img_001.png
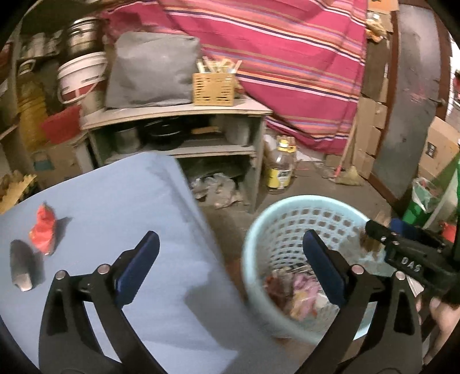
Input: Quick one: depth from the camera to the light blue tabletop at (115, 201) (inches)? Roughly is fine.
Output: 11
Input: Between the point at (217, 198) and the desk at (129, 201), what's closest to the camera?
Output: desk at (129, 201)
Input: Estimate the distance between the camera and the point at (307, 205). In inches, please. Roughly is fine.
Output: 12
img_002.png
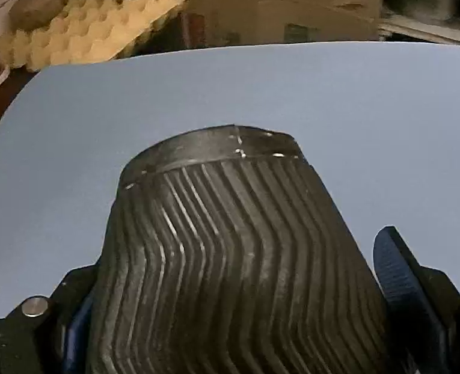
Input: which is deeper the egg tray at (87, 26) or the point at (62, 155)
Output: egg tray at (87, 26)
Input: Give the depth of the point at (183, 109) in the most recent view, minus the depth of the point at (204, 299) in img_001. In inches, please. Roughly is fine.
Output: 5
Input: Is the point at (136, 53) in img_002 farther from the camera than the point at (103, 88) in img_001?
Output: No
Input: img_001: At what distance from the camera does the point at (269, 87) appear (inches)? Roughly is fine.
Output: 36
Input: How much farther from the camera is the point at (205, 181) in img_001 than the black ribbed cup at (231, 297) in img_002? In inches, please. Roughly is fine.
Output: 32
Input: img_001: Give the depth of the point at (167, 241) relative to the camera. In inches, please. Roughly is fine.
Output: 9
